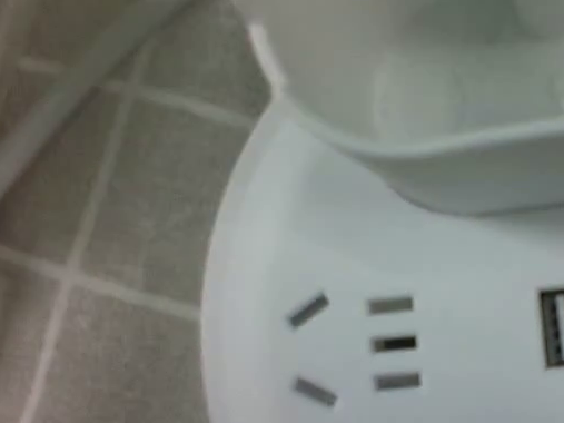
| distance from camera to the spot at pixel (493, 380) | 16cm |
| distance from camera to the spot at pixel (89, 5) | 22cm |
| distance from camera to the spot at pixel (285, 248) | 17cm |
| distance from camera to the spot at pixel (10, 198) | 22cm |
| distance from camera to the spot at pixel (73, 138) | 22cm |
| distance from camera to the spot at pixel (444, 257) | 16cm |
